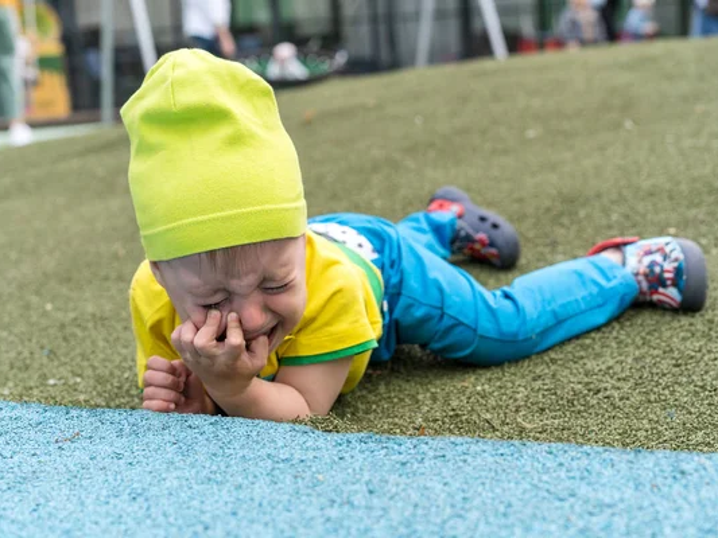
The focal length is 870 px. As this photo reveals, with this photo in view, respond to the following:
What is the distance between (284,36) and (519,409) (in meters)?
13.3

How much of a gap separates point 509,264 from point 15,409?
1603 millimetres

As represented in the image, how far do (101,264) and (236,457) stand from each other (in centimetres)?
224

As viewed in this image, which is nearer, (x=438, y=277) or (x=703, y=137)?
(x=438, y=277)

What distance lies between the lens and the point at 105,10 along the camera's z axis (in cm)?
777

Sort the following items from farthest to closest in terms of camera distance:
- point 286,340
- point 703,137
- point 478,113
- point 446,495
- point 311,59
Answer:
1. point 311,59
2. point 478,113
3. point 703,137
4. point 286,340
5. point 446,495

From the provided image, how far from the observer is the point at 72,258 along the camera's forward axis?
11.6 ft

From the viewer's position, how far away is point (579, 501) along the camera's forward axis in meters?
1.11

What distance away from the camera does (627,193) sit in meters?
3.36

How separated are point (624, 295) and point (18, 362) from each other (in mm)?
1609

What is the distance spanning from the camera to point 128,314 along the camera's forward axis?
108 inches

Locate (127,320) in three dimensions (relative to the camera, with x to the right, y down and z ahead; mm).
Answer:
(-712, 159, 2673)

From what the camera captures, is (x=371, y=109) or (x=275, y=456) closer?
(x=275, y=456)

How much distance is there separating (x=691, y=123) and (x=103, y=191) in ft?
10.2

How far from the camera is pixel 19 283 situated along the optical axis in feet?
10.8

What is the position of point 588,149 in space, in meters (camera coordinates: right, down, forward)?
(1.05, -0.55, 4.04)

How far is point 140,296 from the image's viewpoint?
70.6 inches

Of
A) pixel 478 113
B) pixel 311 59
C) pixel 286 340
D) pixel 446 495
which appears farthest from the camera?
pixel 311 59

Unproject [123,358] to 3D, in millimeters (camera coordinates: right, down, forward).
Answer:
(-630, 239, 2325)

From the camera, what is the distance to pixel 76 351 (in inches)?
94.8

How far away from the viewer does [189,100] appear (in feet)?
4.71

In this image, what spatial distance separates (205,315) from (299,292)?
0.56ft

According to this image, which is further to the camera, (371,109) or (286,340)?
(371,109)
